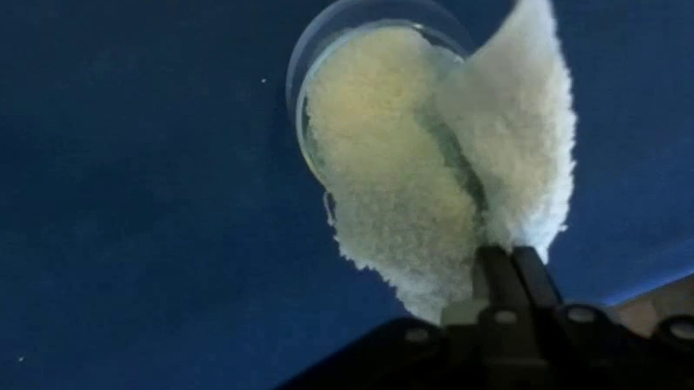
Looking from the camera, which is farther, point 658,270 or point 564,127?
point 658,270

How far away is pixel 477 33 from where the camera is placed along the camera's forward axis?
32.5cm

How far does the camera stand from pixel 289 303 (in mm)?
385

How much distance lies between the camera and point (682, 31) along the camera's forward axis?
318mm

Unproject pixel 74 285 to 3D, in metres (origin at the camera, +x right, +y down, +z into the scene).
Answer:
(-0.158, 0.053, 0.386)

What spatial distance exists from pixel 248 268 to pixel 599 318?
0.908ft

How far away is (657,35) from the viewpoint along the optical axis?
1.049 feet

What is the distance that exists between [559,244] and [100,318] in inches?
10.80

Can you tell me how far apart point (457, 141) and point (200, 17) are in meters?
0.199

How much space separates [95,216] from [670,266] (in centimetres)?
33.3

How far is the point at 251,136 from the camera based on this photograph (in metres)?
0.349

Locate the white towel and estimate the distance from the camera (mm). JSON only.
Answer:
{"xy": [390, 145], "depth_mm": 181}

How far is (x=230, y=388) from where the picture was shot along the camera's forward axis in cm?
40.6

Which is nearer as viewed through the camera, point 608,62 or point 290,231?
point 608,62

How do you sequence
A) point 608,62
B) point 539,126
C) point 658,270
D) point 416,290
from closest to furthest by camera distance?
point 539,126, point 416,290, point 608,62, point 658,270

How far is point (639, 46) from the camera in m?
0.322

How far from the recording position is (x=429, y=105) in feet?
0.591

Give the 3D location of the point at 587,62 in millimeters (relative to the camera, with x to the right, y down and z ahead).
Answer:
(125, -69, 327)
